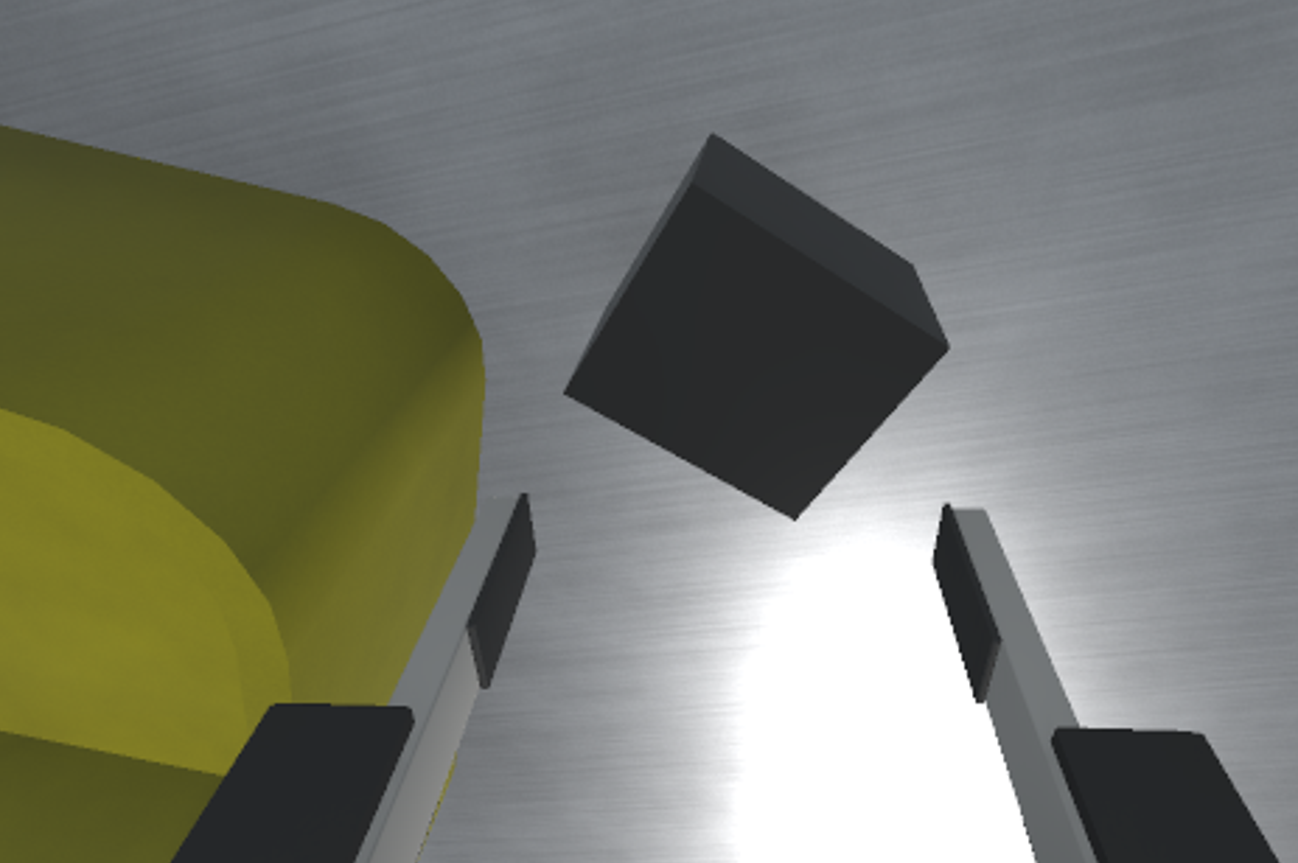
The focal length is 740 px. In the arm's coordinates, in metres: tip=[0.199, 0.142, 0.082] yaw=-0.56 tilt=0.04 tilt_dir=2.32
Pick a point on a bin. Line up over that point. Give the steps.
Bin: at (40, 603)
Going straight down, the gripper lands at: (739, 452)
Error right in the image ~ -0.210 m
Error up in the image ~ -0.090 m
Image right, in the arm's axes = (cos(yaw), sin(yaw)) = (cos(-0.56), sin(-0.56)) = (0.847, -0.531)
Image up, in the arm's axes = (-sin(yaw), cos(yaw)) = (0.531, 0.847)
Move = error right * image right + error up * image up = -0.210 * (0.847, -0.531) + (-0.090) * (0.531, 0.847) = (-0.226, 0.035) m
New position = tip + move = (0.199, 0.142) + (-0.226, 0.035) = (-0.027, 0.177) m
Distance to move = sqrt((-0.226)**2 + 0.035**2) = 0.229 m
Already lined up (within 0.02 m)? 0.229 >= 0.02, so no
